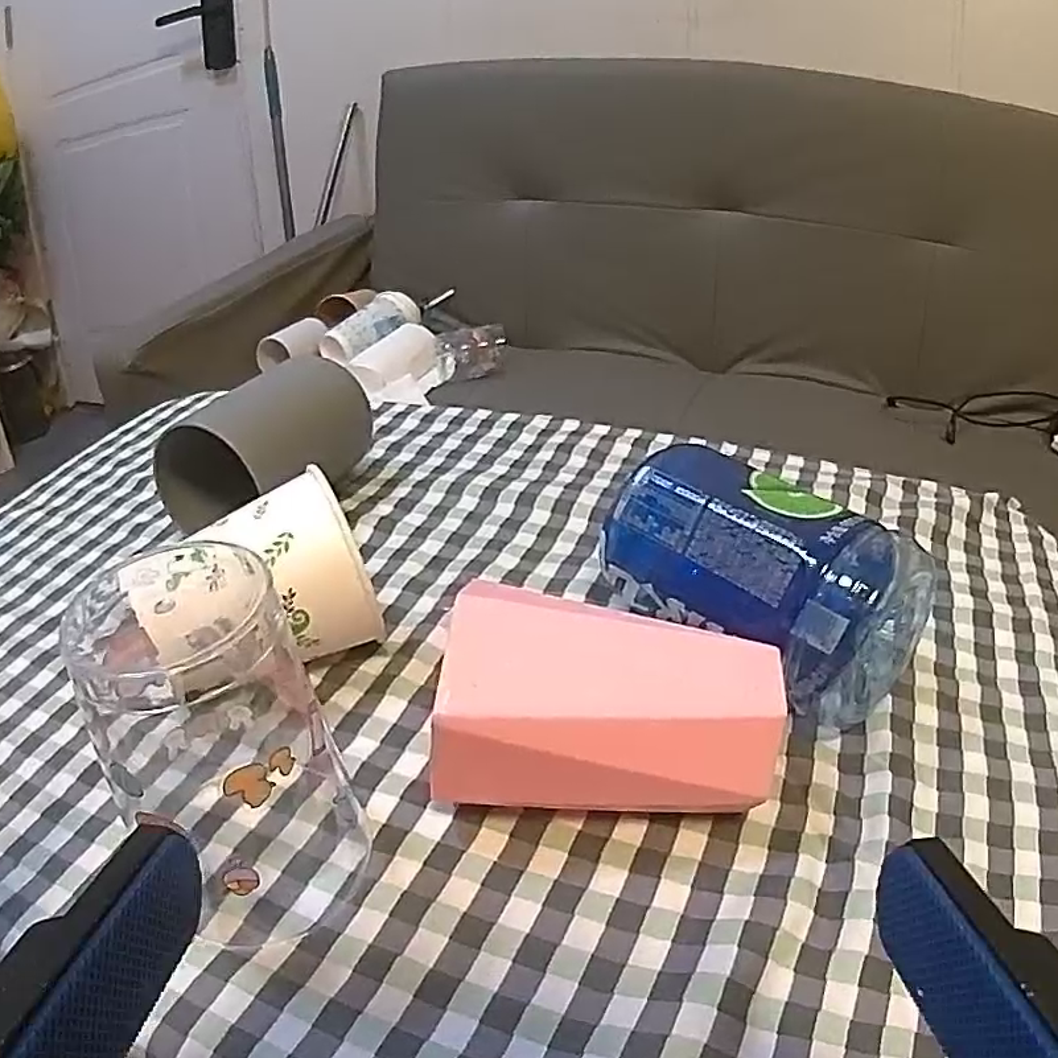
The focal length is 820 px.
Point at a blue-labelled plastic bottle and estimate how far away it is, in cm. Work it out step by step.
Pixel: (708, 539)
Endpoints: (610, 509), (911, 653)
Apparent span = sqrt((911 - 610)^2 + (653 - 509)^2) = 334 px
Physical span ≈ 11.9 cm
Depth = focal length * physical span / apparent span = 820 * 11.9 / 334 = 29.2 cm
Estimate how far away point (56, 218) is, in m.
1.61
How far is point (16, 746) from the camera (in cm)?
26.4
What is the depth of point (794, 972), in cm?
19.6
